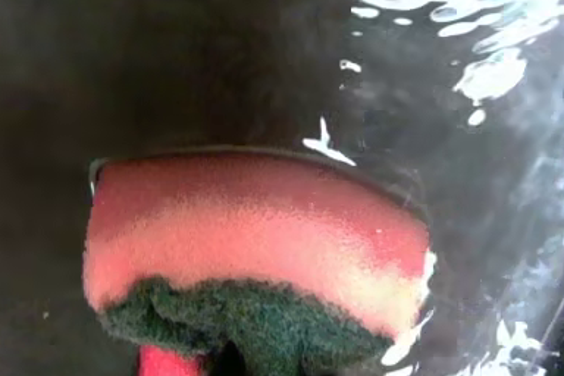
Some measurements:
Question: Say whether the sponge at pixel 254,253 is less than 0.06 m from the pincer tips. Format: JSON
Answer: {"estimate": true}

